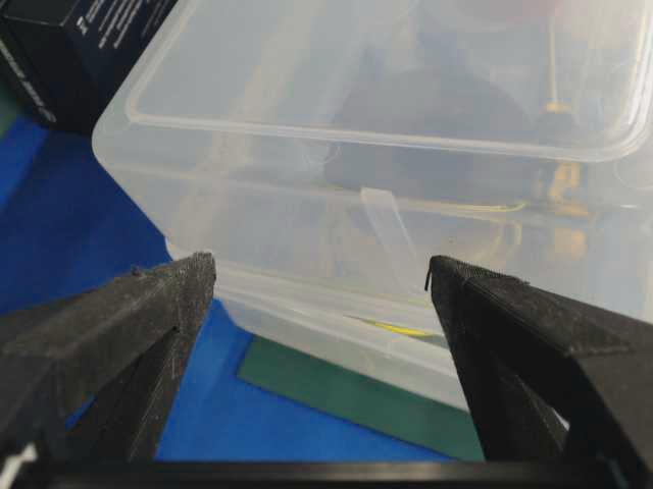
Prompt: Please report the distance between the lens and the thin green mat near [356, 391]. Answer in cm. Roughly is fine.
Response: 31 cm

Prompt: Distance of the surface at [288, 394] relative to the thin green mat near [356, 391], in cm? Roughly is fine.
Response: 3 cm

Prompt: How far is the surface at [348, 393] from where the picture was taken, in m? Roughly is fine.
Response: 0.31 m

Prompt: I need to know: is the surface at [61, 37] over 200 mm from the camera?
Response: yes

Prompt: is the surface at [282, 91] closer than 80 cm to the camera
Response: yes

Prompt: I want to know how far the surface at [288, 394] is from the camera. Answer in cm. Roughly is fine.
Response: 31 cm

